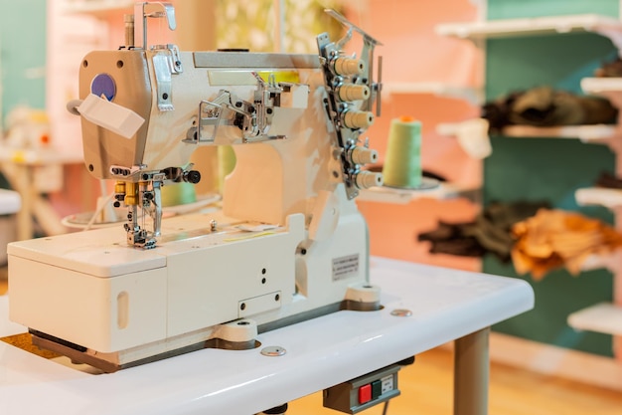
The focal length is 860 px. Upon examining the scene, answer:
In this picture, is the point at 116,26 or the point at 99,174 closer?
the point at 99,174

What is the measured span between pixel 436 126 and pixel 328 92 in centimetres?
248

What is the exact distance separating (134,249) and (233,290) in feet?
0.62

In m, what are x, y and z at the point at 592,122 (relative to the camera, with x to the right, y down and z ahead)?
(1.12, -0.33, 3.40)

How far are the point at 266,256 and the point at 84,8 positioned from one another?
4.36 m

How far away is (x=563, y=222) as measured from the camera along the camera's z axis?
3439 millimetres

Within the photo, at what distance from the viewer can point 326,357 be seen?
57.3 inches

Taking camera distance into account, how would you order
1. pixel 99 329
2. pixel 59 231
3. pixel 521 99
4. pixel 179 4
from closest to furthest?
pixel 99 329 < pixel 179 4 < pixel 521 99 < pixel 59 231

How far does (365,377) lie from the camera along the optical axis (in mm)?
1555

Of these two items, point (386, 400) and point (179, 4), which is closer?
point (386, 400)

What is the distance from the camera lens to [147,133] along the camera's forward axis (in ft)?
4.65

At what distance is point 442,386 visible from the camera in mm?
3533

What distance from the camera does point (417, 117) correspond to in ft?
13.7

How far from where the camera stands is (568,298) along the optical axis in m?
3.72

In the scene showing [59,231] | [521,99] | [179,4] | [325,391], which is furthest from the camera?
[59,231]

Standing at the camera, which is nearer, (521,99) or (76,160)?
(521,99)

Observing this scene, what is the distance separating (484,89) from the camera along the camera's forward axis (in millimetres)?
3889

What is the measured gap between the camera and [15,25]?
585 cm

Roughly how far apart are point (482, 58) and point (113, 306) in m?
2.91

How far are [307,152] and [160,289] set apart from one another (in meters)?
0.46

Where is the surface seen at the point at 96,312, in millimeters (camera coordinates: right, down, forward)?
(-327, 161, 1308)

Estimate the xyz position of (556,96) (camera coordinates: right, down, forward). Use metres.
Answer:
(0.98, -0.45, 3.43)

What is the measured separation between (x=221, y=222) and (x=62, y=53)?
4542mm
